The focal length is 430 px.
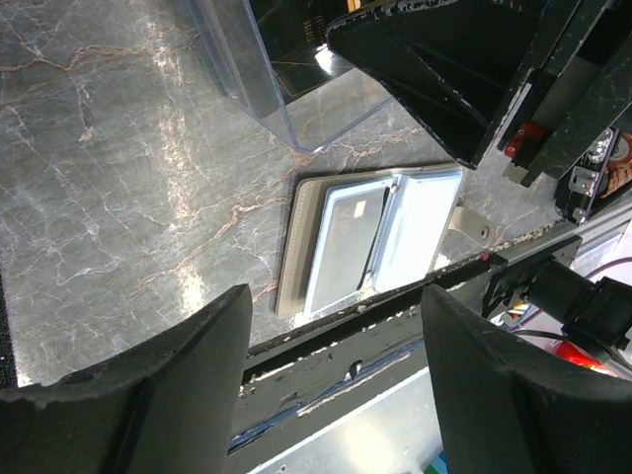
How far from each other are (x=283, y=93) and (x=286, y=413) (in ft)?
0.913

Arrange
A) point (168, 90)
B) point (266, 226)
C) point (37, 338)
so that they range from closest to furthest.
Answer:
1. point (168, 90)
2. point (37, 338)
3. point (266, 226)

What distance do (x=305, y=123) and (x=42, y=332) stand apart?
16.3 centimetres

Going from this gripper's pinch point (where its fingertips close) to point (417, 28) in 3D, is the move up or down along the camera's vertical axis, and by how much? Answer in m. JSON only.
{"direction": "up", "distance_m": 0.087}

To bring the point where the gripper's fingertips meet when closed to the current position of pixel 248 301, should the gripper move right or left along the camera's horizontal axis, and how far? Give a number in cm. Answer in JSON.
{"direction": "left", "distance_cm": 2.8}

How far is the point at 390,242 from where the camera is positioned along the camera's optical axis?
311mm

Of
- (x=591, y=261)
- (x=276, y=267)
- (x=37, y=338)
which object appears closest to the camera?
(x=37, y=338)

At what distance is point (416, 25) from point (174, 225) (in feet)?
0.477

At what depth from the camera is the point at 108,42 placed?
0.163m

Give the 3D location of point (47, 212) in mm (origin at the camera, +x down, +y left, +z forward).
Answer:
(-10, 110, 182)

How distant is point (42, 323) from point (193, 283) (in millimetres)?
71

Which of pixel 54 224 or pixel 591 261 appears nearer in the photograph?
pixel 54 224

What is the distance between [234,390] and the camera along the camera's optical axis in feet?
0.395

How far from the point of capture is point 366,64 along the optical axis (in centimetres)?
16.3

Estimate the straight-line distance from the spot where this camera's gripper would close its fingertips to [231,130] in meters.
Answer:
0.104

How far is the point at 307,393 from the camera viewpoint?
0.371 m

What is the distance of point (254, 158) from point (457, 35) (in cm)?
12.3

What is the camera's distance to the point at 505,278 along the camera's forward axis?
47.8 centimetres

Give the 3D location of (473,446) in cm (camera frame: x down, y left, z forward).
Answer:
(4.4, -3.3, 8.7)

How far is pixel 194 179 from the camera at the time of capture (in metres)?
0.211

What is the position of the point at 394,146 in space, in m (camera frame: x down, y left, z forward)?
(-0.059, -0.052, 0.278)

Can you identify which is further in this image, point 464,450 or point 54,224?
point 54,224

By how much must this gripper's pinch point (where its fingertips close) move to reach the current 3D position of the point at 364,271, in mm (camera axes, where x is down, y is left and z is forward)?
(6, -29, 160)

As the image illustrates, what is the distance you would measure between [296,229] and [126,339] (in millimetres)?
111

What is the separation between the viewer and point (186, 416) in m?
0.084

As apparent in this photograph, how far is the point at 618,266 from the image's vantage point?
0.729 meters
